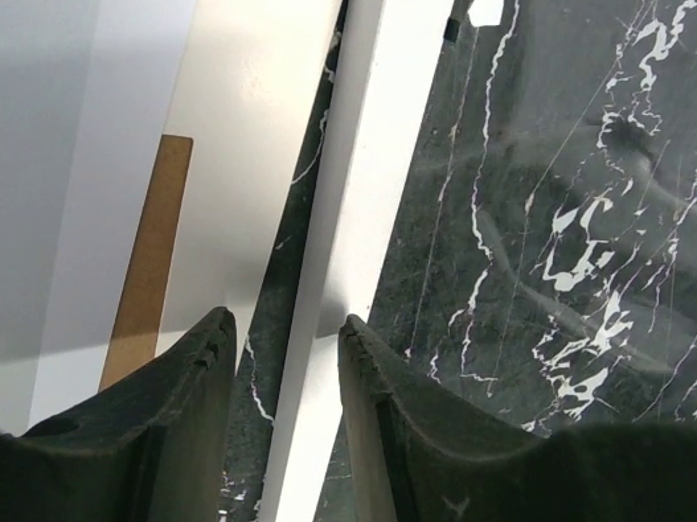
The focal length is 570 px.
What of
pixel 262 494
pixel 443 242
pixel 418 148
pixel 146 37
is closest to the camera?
pixel 146 37

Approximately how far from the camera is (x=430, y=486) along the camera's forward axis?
5.3cm

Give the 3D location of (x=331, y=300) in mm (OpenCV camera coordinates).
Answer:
(-5, 11, 154)

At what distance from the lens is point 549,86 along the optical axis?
0.503 feet

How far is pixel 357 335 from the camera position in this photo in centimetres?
12.2

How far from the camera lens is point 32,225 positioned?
0.110 meters

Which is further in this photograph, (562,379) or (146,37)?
(562,379)

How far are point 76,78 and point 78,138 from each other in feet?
0.038

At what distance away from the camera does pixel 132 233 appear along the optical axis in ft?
0.398

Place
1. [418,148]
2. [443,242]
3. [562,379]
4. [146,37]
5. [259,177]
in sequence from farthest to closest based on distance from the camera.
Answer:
[562,379]
[443,242]
[418,148]
[259,177]
[146,37]

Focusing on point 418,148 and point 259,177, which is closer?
point 259,177

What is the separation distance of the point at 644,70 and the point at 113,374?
0.166m

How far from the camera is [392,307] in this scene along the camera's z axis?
0.594ft

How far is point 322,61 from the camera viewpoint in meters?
0.117

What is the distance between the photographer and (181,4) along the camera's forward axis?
97 mm

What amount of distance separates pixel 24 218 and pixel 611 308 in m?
0.213

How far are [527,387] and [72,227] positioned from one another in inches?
7.74

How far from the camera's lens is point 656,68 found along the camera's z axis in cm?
16.6

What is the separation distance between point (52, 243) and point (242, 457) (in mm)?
111

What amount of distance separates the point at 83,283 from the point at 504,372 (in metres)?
0.166

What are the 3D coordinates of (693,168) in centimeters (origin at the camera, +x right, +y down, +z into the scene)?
(11.5, -3.1, 20.1)

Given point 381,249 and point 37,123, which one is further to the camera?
point 381,249

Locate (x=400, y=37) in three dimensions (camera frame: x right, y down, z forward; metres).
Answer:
(0.010, -0.046, 0.119)
